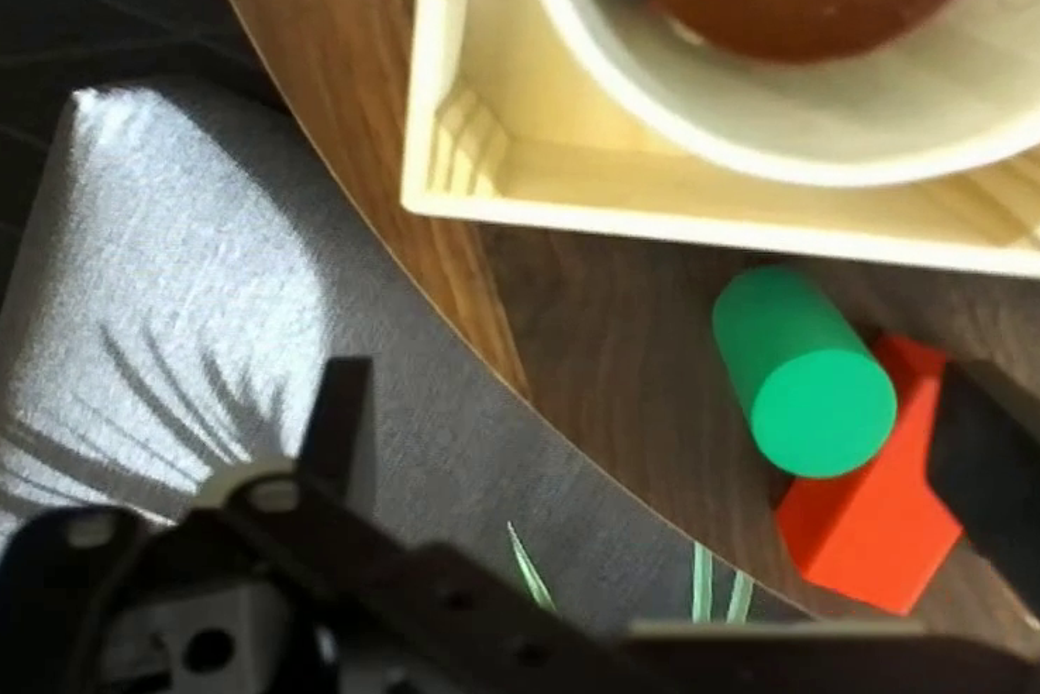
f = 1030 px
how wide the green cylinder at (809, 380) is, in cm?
2.8
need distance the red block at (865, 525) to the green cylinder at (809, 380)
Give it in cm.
6.0
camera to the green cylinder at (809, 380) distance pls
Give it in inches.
8.1
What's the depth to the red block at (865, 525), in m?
0.244
